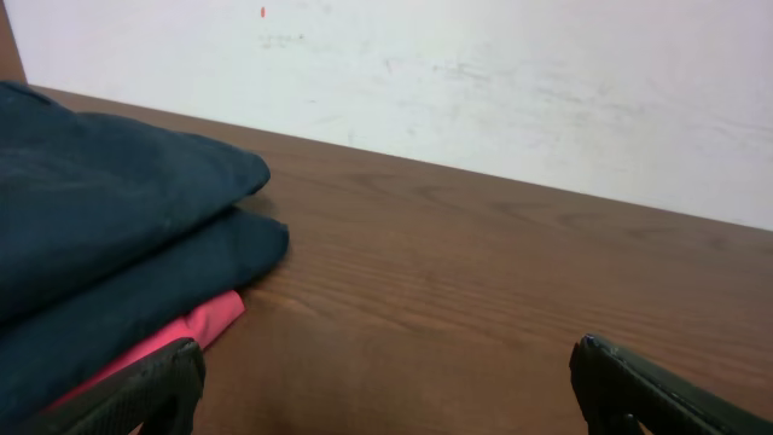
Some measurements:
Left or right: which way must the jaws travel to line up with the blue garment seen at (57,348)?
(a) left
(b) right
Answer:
(a)
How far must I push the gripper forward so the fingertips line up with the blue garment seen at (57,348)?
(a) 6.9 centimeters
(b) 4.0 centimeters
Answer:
(a)
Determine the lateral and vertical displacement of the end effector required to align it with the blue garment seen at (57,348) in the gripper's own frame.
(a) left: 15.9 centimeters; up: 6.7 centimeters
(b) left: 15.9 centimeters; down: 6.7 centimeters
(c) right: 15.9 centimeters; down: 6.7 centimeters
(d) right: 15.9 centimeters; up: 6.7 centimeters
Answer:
(b)
